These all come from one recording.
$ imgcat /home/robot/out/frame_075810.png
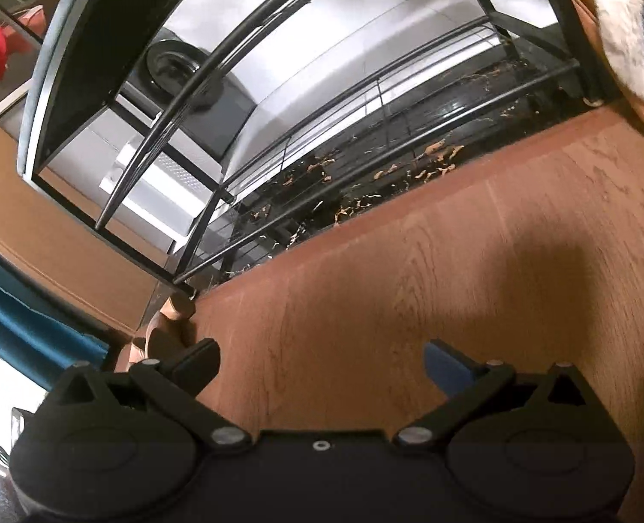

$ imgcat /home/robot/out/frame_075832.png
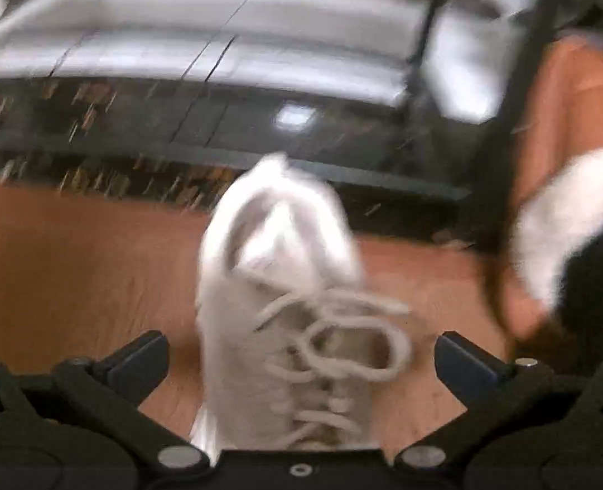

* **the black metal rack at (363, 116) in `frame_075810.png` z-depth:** 56.3 cm
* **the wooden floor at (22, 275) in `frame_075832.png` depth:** 27.3 cm
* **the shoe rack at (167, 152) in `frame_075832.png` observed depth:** 31.4 cm
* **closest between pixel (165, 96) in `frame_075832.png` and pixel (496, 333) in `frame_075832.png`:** pixel (496, 333) in `frame_075832.png`
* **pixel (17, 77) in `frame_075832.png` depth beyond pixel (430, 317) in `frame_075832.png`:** 20.5 cm
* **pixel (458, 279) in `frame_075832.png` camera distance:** 32.6 cm
